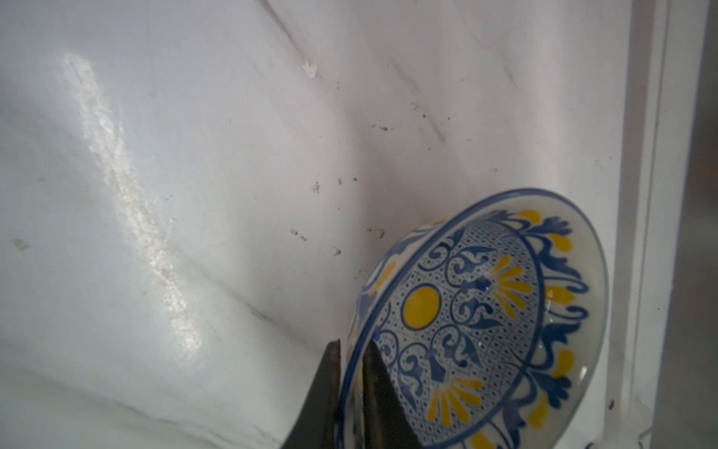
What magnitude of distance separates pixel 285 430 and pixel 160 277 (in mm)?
97

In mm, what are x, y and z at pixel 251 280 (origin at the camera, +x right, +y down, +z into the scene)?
(-43, 28, 110)

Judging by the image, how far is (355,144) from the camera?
114 mm

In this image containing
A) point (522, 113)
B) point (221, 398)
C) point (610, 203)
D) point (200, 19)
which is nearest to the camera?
point (200, 19)

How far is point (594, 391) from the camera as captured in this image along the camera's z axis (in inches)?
8.86

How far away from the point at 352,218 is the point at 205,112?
0.234 ft

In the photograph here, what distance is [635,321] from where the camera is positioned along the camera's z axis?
225 millimetres

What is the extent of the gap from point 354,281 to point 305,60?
96 mm

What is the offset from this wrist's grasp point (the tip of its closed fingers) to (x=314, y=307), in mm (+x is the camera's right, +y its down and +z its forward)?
(-16, -7, 28)

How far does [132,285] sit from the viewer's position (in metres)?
0.096

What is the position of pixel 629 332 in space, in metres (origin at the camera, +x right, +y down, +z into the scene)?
(0.252, 0.101, 0.225)

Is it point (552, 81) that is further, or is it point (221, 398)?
point (552, 81)

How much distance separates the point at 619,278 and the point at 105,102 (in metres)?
0.337

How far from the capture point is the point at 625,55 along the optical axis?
16.0 centimetres

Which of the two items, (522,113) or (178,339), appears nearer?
(178,339)

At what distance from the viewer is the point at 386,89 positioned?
4.48 inches

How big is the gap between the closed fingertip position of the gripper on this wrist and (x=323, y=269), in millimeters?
38

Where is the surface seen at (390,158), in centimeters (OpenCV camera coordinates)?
(2.0, -2.4, 12.1)

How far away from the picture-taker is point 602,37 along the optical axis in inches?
5.94

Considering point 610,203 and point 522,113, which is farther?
point 610,203

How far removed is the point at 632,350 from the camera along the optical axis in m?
0.234

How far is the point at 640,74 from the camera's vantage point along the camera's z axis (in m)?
0.167

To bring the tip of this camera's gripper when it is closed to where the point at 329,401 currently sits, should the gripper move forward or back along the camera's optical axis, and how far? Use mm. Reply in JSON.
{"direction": "back", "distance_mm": 29}

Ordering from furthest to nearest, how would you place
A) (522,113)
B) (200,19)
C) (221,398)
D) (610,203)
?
(610,203)
(522,113)
(221,398)
(200,19)

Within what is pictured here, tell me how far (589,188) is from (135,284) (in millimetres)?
263

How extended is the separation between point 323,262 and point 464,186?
0.086 m

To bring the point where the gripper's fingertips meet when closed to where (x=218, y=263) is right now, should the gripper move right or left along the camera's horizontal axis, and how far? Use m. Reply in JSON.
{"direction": "left", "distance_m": 0.054}
